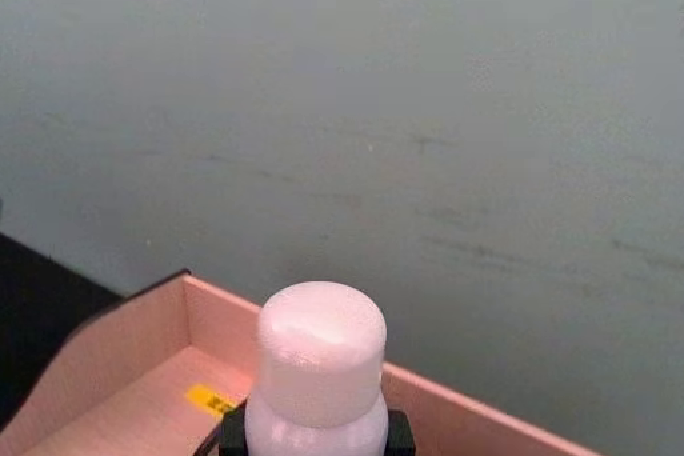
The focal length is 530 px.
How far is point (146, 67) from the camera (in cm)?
41.4
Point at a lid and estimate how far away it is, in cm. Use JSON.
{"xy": [322, 328], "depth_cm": 12.9}
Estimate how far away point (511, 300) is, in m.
0.304
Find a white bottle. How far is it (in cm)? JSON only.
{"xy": [315, 406], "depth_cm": 13.1}
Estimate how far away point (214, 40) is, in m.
0.361
